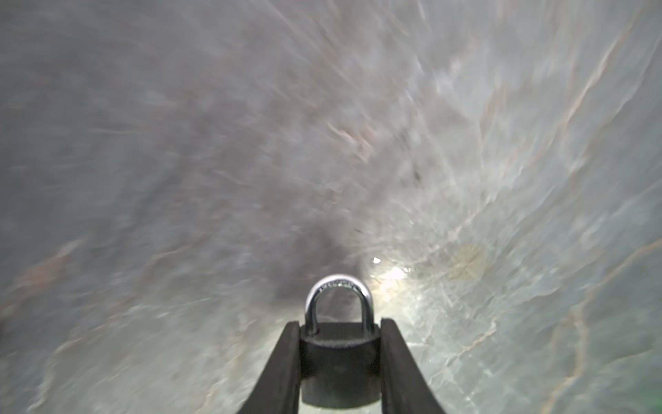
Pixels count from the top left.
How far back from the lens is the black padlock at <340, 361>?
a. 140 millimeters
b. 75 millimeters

b. 75 millimeters

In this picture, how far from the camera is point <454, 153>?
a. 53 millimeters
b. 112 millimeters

b. 112 millimeters

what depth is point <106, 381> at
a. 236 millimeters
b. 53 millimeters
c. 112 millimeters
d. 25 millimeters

c. 112 millimeters

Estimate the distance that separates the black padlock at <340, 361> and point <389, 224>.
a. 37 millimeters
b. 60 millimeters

b. 60 millimeters

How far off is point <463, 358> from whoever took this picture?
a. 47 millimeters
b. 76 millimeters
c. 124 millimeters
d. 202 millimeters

c. 124 millimeters

